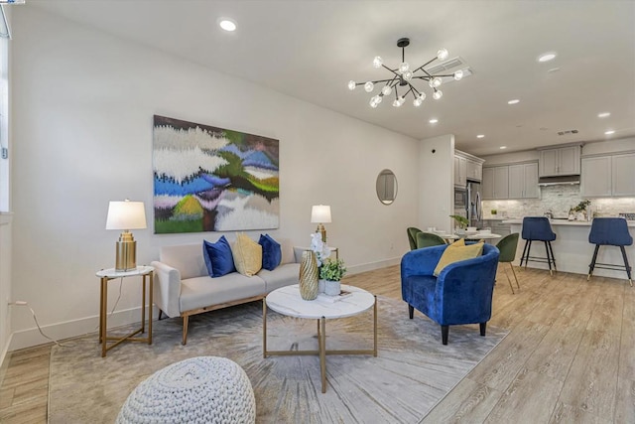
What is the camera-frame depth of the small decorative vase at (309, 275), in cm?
224.6
